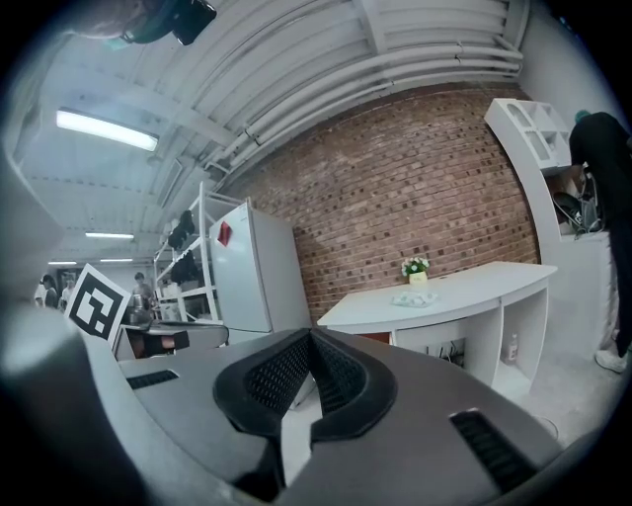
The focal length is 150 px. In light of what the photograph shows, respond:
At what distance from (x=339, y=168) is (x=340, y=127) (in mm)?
487

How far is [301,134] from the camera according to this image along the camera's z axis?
55.80 inches

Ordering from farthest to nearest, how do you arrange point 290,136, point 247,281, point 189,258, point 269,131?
point 290,136
point 269,131
point 189,258
point 247,281

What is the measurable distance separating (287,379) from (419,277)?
1.11 metres

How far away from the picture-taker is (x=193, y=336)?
0.447 feet

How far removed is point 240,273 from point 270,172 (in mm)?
1283

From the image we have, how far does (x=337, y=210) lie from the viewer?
4.136 ft

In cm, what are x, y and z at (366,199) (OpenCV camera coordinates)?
(43.4, -45.3, 115.2)

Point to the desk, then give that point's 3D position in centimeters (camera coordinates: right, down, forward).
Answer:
(444, 297), at (59.6, 20.1, 53.8)

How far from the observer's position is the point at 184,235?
1.28 metres

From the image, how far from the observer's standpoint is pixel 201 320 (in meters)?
1.34

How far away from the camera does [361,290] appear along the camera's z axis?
117.4cm

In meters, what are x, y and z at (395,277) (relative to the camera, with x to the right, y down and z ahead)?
(0.628, 0.180, 1.063)

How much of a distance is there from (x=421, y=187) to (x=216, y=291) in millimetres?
1809

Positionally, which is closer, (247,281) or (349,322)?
(349,322)

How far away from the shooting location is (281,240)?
3.916ft

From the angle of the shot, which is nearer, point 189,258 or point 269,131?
point 189,258

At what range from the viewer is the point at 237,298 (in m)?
0.94
